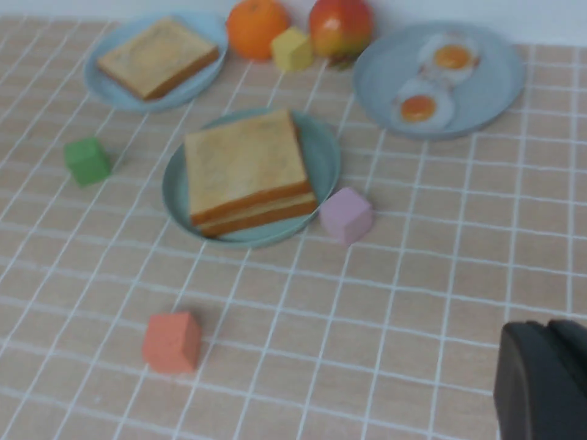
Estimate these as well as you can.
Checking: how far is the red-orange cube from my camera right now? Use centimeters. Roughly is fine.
46 centimetres

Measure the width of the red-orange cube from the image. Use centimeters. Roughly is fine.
5 centimetres

